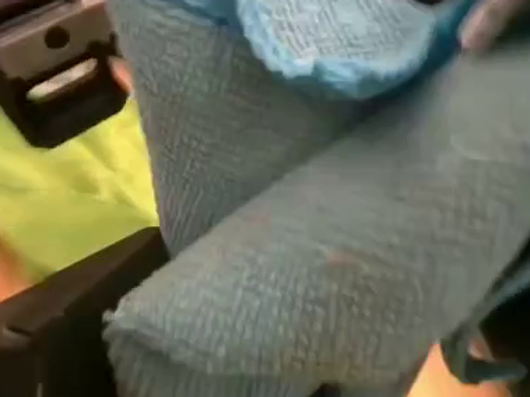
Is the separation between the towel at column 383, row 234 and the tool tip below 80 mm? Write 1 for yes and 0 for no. 1
